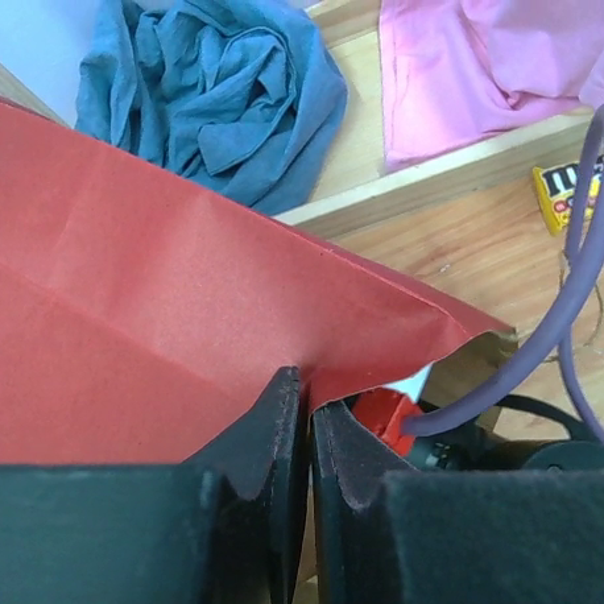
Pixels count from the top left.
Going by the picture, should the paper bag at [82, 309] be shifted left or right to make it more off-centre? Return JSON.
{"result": "left"}

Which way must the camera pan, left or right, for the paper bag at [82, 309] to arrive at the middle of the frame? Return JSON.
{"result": "left"}

